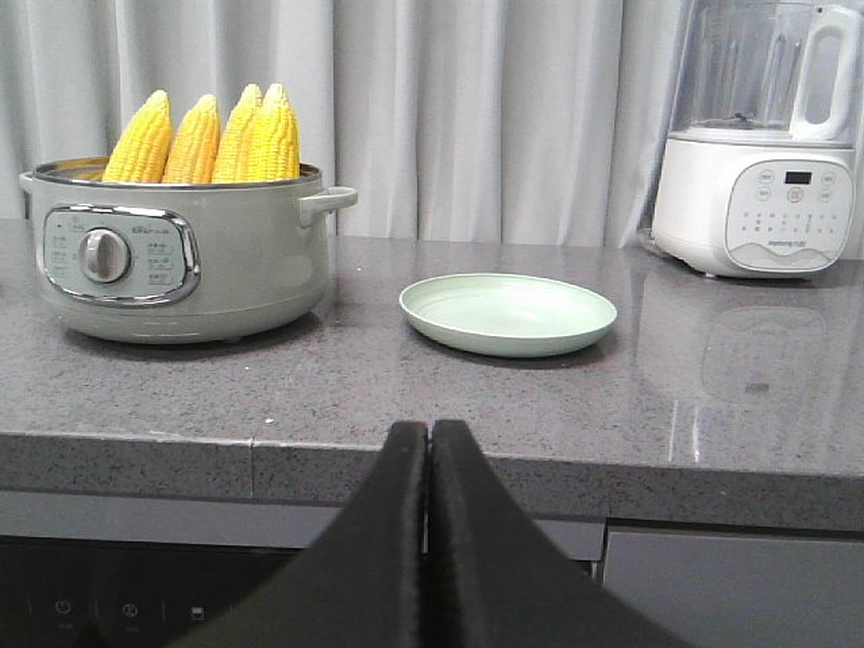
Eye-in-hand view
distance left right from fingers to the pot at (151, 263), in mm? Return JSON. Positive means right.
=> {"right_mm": -203}
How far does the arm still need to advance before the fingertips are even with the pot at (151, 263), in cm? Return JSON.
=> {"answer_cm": 37.4}
